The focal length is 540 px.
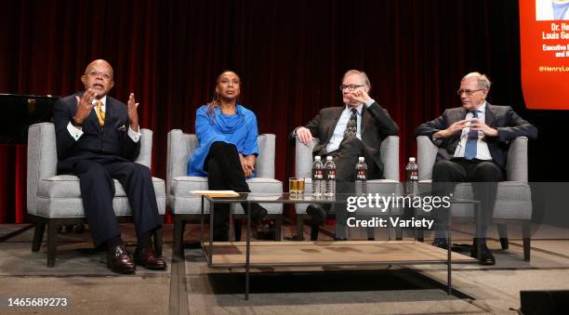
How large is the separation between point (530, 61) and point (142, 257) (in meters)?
3.56

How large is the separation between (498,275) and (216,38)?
125 inches

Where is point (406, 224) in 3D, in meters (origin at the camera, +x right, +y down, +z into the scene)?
(0.60, 0.33, 2.65)

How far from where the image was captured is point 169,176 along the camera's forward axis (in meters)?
3.20

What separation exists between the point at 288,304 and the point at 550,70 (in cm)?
343

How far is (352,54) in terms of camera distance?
5.02 m

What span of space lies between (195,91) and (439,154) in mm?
2317

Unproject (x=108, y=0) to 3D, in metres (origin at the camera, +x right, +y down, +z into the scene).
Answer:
(-1.47, -1.31, 4.50)

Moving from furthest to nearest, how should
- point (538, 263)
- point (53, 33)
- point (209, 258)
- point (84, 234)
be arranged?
point (53, 33), point (84, 234), point (538, 263), point (209, 258)

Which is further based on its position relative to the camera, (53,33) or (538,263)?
(53,33)

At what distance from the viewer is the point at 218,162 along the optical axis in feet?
9.52

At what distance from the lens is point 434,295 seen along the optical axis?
2.08 m

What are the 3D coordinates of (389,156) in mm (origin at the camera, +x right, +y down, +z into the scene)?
(632, -6, 3248)

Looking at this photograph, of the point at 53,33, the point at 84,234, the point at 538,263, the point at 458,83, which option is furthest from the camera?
the point at 458,83

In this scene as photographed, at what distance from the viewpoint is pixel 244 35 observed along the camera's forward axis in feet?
15.6

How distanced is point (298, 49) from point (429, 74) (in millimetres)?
1313

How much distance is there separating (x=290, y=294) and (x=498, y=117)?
182cm

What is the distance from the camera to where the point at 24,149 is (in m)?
4.30

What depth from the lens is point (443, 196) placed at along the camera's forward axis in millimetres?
2295

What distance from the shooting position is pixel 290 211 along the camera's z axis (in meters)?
4.88

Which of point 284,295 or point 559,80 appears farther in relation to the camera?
point 559,80

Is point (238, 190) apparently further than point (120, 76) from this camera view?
No

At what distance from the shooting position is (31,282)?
7.01 feet
